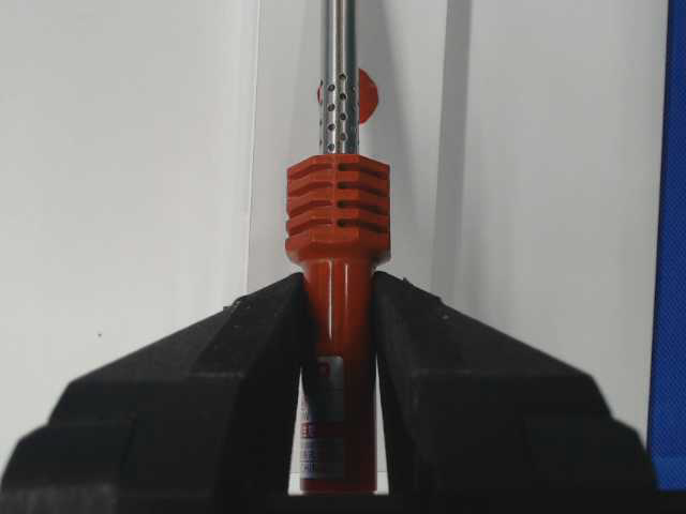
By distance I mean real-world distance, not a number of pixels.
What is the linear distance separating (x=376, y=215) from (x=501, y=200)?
8.7 cm

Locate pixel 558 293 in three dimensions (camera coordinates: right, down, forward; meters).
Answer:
(0.074, 0.009, 0.233)

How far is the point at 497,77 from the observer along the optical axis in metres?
0.227

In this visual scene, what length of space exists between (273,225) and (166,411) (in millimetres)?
133

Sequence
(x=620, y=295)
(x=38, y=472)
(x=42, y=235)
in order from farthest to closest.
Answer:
1. (x=620, y=295)
2. (x=42, y=235)
3. (x=38, y=472)

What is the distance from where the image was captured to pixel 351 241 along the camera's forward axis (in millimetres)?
149

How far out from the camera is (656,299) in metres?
0.246

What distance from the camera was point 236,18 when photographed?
0.694 ft

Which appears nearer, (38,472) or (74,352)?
(38,472)

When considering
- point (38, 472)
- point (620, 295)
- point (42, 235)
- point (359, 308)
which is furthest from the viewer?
point (620, 295)

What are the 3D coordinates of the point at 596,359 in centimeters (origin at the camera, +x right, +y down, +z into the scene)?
(8.8, 3.1, 23.7)

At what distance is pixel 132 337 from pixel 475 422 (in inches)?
6.09

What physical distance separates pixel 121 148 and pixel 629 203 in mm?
167

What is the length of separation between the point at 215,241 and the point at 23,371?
2.68 inches

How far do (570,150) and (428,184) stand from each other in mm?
56

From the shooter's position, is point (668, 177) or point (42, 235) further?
point (668, 177)

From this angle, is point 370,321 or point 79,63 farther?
point 79,63

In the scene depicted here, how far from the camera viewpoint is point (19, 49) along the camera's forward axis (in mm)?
202

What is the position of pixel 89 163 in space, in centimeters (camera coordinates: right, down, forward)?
(-7.4, -3.1, 20.6)

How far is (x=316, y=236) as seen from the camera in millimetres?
150

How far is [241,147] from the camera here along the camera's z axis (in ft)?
0.698

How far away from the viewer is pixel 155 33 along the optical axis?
208 mm

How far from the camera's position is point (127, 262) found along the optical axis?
0.209m
